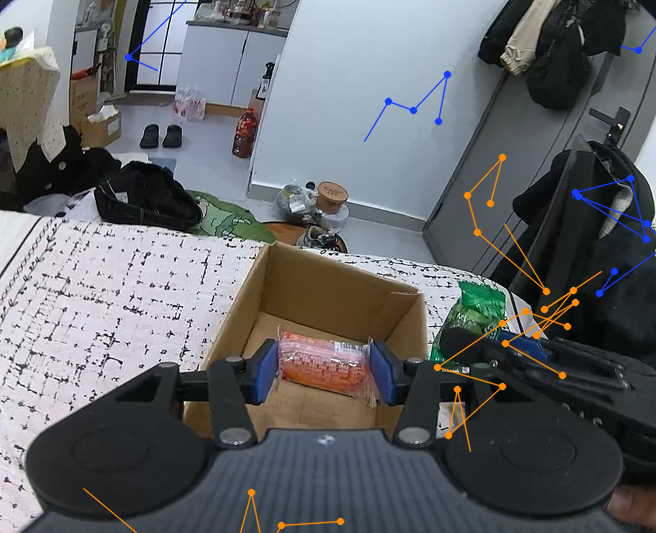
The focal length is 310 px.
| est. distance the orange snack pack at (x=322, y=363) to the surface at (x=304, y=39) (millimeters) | 1212 |
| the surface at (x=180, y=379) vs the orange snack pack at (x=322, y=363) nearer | surface at (x=180, y=379) |
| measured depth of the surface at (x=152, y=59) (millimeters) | 2007 |
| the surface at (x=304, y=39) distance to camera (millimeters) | 909 |
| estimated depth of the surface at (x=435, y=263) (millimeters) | 1440 |
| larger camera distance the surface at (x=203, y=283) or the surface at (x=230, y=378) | surface at (x=203, y=283) |
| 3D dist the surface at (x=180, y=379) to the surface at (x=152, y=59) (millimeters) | 3234 |
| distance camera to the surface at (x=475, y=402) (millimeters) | 73 |
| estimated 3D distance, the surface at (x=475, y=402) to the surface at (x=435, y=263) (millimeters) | 1459 |
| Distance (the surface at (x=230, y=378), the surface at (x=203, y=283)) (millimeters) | 286 |
